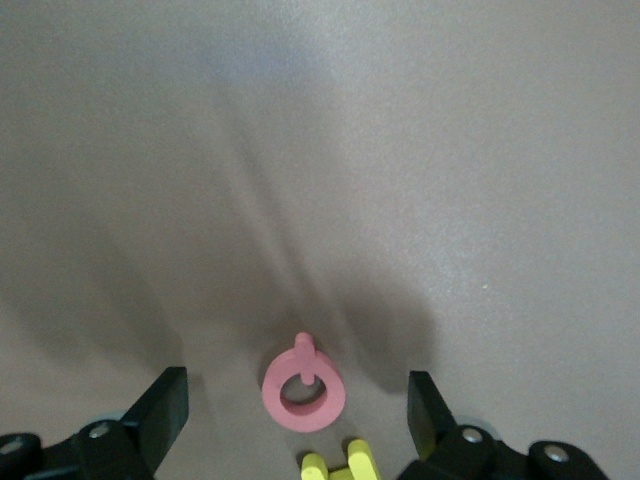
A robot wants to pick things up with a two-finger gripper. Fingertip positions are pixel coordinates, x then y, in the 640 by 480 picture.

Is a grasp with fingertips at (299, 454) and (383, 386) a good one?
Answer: No

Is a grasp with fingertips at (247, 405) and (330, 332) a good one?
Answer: Yes

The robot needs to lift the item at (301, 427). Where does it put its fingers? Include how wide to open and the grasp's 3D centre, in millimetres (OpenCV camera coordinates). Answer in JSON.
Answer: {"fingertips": [[238, 378], [371, 392]], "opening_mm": 53, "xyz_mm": [-7, 56, 154]}

